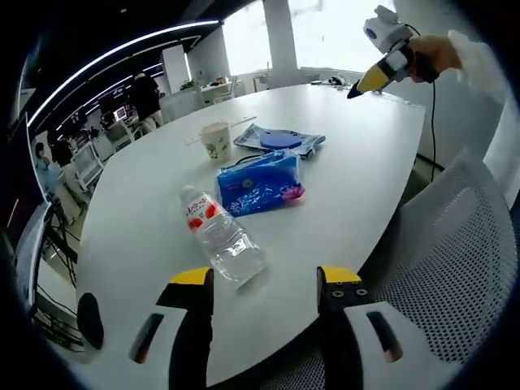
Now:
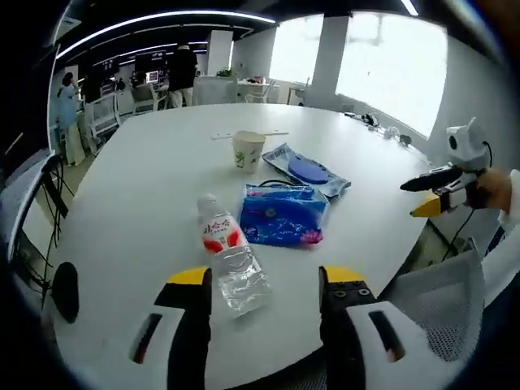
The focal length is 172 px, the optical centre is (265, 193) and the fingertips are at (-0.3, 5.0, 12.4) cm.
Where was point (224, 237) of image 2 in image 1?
[203, 212]
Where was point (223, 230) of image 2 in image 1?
[201, 207]
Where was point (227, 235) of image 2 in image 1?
[204, 209]
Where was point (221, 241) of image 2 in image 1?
[200, 216]
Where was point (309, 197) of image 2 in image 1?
[281, 158]
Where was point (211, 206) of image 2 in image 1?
[191, 194]
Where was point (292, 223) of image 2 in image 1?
[271, 186]
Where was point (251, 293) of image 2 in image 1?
[246, 263]
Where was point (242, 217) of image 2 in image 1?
[222, 196]
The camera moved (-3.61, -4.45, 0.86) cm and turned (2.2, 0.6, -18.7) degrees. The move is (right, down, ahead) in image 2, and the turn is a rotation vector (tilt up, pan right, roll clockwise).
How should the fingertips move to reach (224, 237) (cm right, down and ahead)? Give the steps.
Same point in image 1: (203, 212)
Lens distortion: small
With the camera's turn undone = (203, 212) rotated by (-2.2, -0.6, 18.7) degrees = (197, 197)
Shift in y = 197 − 237 = -40 px
Pixels from centre = 197 − 193 = 4 px
Depth = (focal length × move down − pixels from centre × move ahead) / shift = (172 × (-4.45) − 4 × 0.86) / (-40) = (-765.4 − 3.44) / (-40) = -768.84 / (-40) = 19.2 cm
Right of the camera ≈ -4.7 cm
Down from the camera ≈ 5.2 cm
Offset = (right, down, depth) − fingertips = (-4.7, 5.2, 19.2) − (-0.3, 5.0, 12.4) = (-4.4, 0.2, 6.8) cm
Would the fingertips close on that exact spot? no
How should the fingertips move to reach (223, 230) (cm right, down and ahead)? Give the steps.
Same point in image 1: (201, 207)
Lens distortion: small
With the camera's turn undone = (201, 207) rotated by (-2.2, -0.6, 18.7) degrees = (197, 192)
Shift in y = 192 − 230 = -38 px
Pixels from centre = 192 − 193 = -1 px
Depth = (focal length × move down − pixels from centre × move ahead) / shift = (172 × (-4.45) − (-1) × 0.86) / (-38) = (-765.4 − (-0.86)) / (-38) = -764.54 / (-38) = 20.1 cm
Right of the camera ≈ -5.0 cm
Down from the camera ≈ 4.5 cm
Offset = (right, down, depth) − fingertips = (-5.0, 4.5, 20.1) − (-0.3, 5.0, 12.4) = (-4.7, -0.5, 7.7) cm
Would the fingertips close on that exact spot? no
